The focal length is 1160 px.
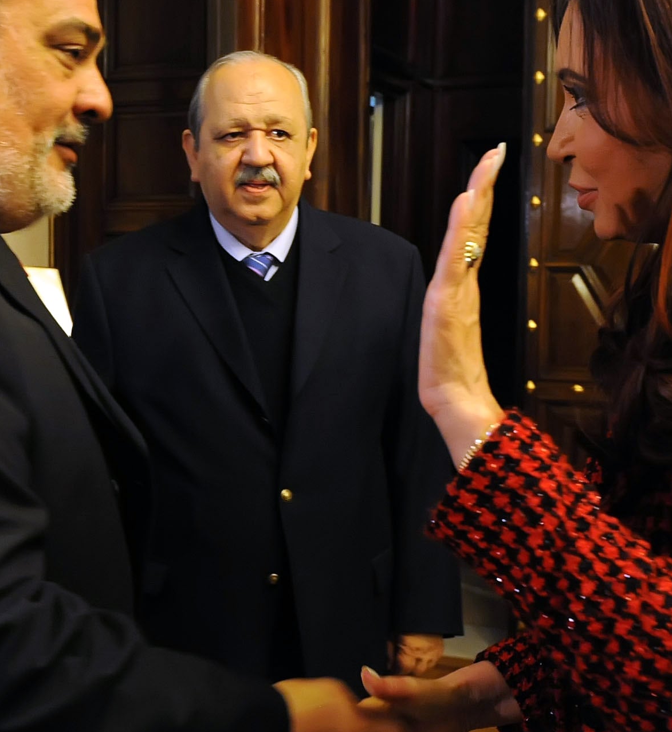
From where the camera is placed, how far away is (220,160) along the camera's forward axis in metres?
2.81

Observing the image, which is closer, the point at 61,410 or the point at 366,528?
the point at 61,410

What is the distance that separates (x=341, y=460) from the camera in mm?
2603

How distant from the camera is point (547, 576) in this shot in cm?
110

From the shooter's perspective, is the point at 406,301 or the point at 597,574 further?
the point at 406,301

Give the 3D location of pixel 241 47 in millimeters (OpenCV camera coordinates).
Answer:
(-358, -1208, 4372)

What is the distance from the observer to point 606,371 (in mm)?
1371

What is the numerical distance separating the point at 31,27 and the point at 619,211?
0.84 meters

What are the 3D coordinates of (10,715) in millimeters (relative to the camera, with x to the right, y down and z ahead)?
(-325, 347, 1157)

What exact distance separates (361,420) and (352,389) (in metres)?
0.07

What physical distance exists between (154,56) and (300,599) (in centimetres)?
283

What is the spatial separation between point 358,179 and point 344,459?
2926mm

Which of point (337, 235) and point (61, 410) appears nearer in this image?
point (61, 410)

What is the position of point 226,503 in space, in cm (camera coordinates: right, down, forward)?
(-24, 30, 252)

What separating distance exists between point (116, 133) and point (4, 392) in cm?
367

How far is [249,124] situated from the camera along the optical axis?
2.86 meters

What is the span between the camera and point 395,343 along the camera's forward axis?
2.76m

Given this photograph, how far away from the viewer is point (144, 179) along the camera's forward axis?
4.69 m

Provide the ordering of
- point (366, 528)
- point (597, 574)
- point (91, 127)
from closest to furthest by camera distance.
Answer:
1. point (597, 574)
2. point (366, 528)
3. point (91, 127)

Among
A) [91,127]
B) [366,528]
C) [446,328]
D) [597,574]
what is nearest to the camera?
[597,574]

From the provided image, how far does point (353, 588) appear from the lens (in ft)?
8.55

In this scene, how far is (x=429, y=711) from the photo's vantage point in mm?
1542

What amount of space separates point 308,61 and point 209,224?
2.29 meters
